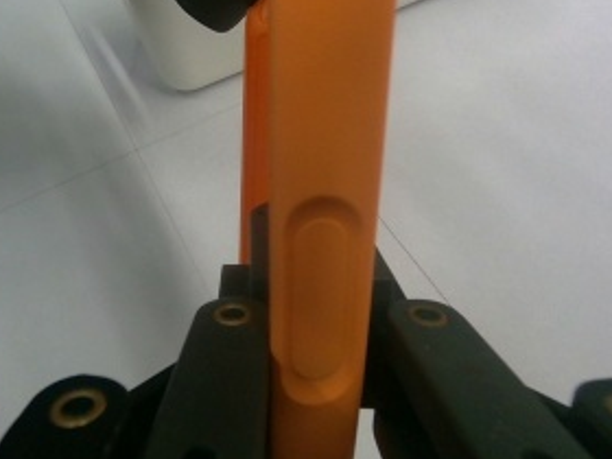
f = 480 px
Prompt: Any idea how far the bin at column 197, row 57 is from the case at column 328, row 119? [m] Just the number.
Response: 0.233

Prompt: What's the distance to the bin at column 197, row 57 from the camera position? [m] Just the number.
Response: 0.265

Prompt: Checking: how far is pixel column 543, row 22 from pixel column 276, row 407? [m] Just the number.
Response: 0.328

